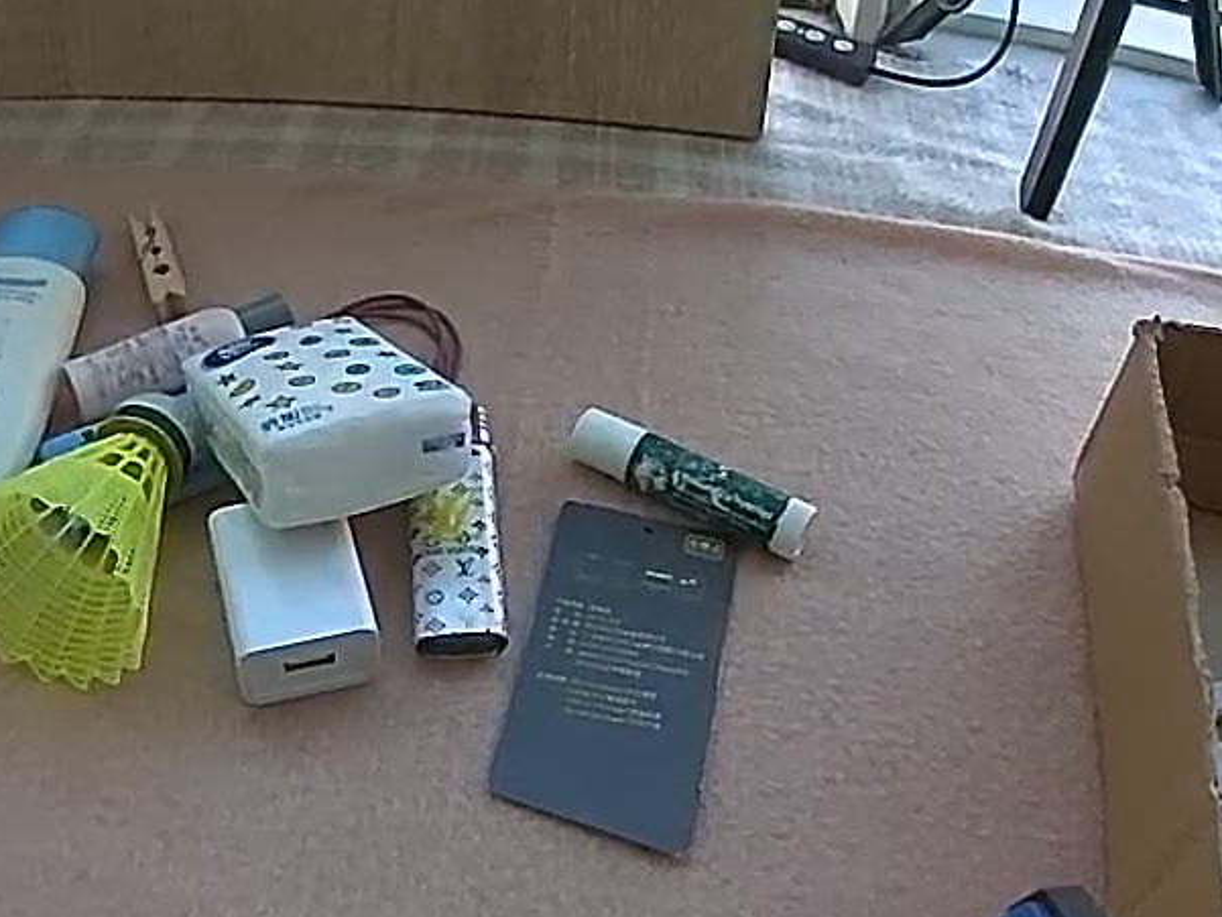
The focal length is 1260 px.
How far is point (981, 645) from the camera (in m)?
0.312
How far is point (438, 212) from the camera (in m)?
0.435
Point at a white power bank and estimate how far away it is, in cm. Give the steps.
Position in the image: (299, 633)
Opposite edges: (280, 528), (316, 695)
Size in pixels = √((316 - 280)² + (695 - 528)²) = 171 px
Physical size ≈ 4.2 cm
Distance = focal length × physical size / size in pixels = 1260 × 4.2 / 171 = 30.9 cm
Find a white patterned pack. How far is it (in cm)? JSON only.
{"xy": [336, 419], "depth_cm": 29.4}
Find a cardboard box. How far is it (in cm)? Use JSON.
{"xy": [1149, 663], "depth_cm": 25.9}
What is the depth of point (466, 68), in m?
0.469
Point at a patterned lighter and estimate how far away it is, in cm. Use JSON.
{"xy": [462, 572], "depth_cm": 31.7}
